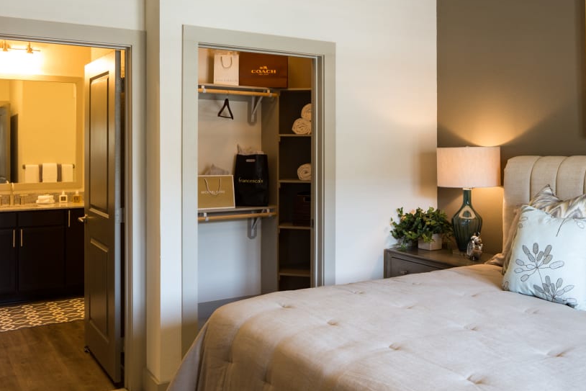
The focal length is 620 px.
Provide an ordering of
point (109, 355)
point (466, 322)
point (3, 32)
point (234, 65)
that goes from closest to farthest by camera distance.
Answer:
point (466, 322), point (3, 32), point (109, 355), point (234, 65)

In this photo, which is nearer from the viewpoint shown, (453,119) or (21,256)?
(453,119)

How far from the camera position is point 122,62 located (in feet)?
11.7

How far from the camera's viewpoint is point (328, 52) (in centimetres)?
392

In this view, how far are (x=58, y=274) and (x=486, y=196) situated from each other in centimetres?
392

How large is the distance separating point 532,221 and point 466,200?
121 centimetres

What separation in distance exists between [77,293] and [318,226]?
10.1 feet

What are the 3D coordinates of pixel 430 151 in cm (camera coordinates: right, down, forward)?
(98, -31, 443)

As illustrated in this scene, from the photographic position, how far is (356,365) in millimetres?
1771

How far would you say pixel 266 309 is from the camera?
2349 millimetres

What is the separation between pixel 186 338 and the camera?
343cm

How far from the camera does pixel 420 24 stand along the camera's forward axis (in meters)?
4.38

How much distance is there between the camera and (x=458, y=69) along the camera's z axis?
4.29 m

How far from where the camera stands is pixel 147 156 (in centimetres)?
351

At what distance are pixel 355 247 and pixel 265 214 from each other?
3.29 feet

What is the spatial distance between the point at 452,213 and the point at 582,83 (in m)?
1.26

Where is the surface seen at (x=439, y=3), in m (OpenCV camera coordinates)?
(1.04, -1.36, 4.42)

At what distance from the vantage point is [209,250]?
16.0 feet

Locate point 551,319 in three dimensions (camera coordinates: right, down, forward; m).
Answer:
(0.96, 0.46, 2.26)

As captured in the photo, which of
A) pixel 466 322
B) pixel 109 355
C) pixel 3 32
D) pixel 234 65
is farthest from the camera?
pixel 234 65

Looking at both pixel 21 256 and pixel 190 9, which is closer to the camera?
pixel 190 9

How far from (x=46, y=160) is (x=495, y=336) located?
528cm

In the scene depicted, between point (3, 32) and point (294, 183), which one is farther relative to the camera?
point (294, 183)
